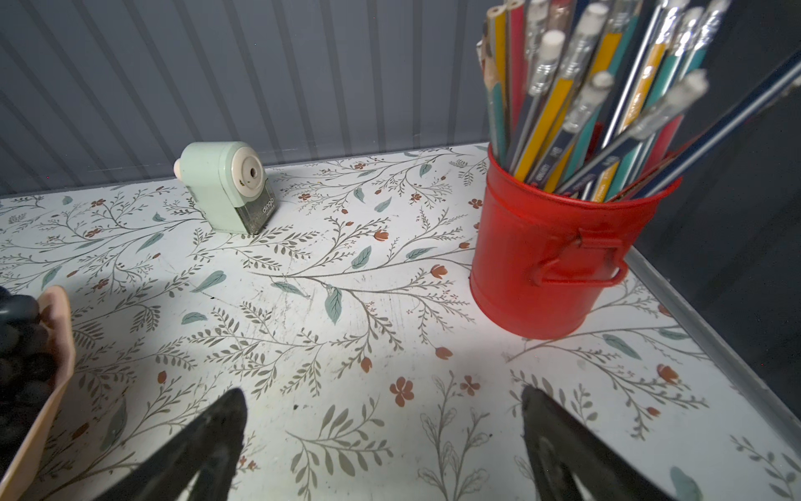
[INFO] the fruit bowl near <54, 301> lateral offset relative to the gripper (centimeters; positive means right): -21.7
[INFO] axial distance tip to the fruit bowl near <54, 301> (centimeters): 8.3
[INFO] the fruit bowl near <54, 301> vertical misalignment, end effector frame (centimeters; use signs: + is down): 2.4
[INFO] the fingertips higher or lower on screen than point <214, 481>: higher
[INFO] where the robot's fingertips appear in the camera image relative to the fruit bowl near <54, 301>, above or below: below
